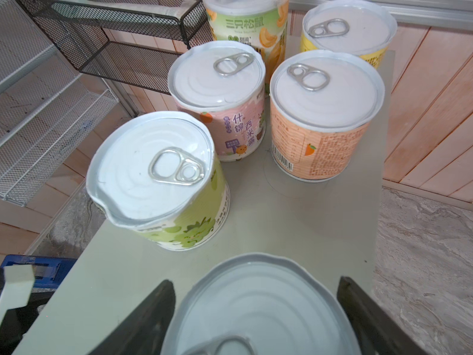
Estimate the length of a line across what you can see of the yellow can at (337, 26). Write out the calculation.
True size ≈ 7.3 cm
Edges: (303, 19), (392, 38)
Size in pixels = sqrt((392 - 303)^2 + (38 - 19)^2) = 91 px
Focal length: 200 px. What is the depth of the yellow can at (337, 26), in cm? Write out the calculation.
Distance from the camera = focal length * true size / size in pixels = 200 * 7.3 / 91 = 16.0 cm
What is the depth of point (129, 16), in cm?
30.4
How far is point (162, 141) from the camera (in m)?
0.127
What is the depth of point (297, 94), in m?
0.138
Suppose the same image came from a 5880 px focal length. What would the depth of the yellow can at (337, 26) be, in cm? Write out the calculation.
Distance from the camera = focal length * true size / size in pixels = 5880 * 7.3 / 91 = 471.7 cm
